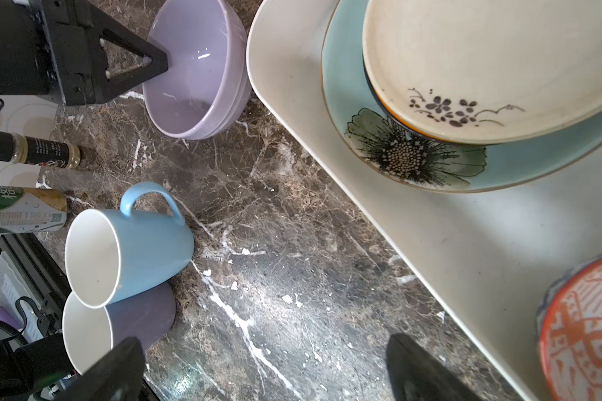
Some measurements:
hand move to the black-and-cream plate seen at (492, 52): right 147 mm, up 97 mm, forward 123 mm
L/R offset from the fingertips to the small dark jar seen at (29, 149): left 326 mm
Up/down to aim the gripper at the teal flower plate seen at (530, 165) (camera frame): up
measured fingertip distance to the green drink can seen at (10, 212): 440 mm
